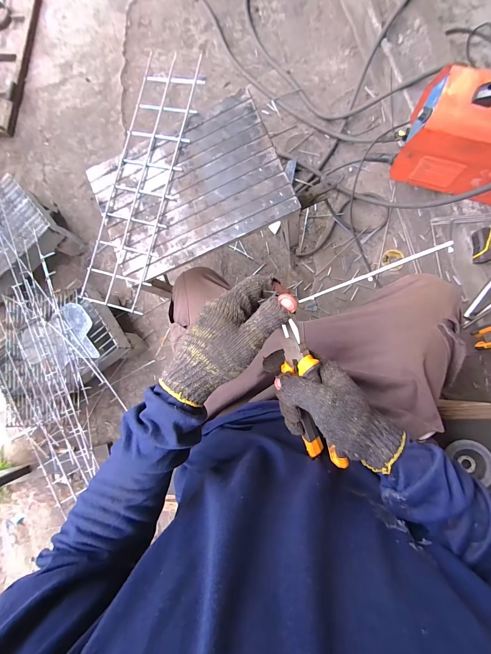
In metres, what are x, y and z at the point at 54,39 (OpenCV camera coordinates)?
(-0.715, -1.075, 1.055)

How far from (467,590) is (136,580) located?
0.824 ft

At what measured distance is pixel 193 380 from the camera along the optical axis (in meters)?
0.275

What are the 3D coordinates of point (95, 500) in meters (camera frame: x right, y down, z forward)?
(-0.146, 0.169, 0.275)

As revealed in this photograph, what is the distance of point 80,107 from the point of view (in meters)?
1.039

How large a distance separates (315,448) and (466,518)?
150 millimetres

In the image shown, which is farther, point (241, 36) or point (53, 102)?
point (53, 102)

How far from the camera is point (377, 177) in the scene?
2.783 feet

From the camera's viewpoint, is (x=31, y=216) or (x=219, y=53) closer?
(x=31, y=216)

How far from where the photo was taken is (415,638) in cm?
16.1

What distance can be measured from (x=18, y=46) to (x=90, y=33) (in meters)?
0.314

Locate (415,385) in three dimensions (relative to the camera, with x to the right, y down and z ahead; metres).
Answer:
(0.264, 0.091, 0.440)

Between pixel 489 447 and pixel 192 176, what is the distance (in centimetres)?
72.6

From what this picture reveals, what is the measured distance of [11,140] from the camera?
1067mm

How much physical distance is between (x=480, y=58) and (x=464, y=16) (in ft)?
0.610

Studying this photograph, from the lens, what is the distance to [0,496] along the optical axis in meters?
0.965

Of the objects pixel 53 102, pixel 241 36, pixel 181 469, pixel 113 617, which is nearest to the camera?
pixel 113 617

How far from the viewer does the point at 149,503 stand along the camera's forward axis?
285 millimetres

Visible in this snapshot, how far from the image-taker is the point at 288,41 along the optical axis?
91.5 centimetres

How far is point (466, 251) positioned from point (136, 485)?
0.895 metres

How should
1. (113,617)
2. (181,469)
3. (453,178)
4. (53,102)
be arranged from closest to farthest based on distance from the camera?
(113,617)
(181,469)
(453,178)
(53,102)

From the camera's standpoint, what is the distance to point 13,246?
824 mm

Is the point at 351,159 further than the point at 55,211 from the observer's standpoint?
No
